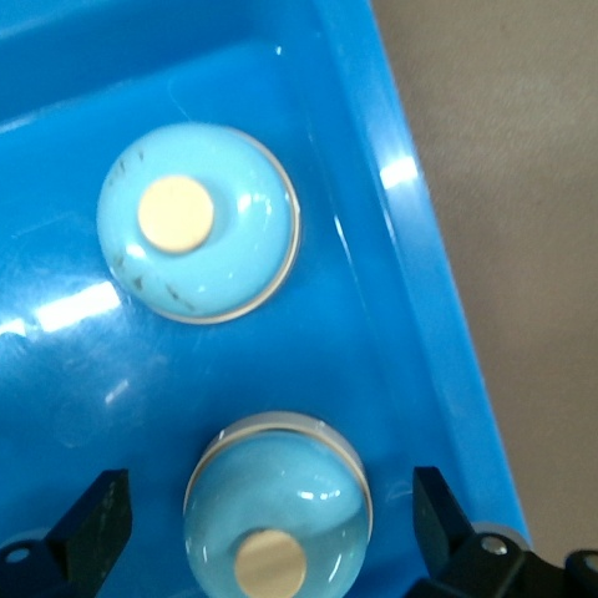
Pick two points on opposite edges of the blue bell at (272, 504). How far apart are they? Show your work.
Real size ≈ 5.7 cm
Opposite edges: (183, 504), (371, 504)
Size in the image = 371 - 183 = 188 px
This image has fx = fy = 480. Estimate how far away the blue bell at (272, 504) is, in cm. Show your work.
Distance = focal length * real size / size in the image = 480 * 5.7 / 188 = 14.6 cm
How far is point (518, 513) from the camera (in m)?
0.138
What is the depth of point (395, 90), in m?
0.132
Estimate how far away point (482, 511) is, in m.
0.138
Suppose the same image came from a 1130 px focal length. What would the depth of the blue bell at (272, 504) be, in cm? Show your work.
Distance = focal length * real size / size in the image = 1130 * 5.7 / 188 = 34.3 cm
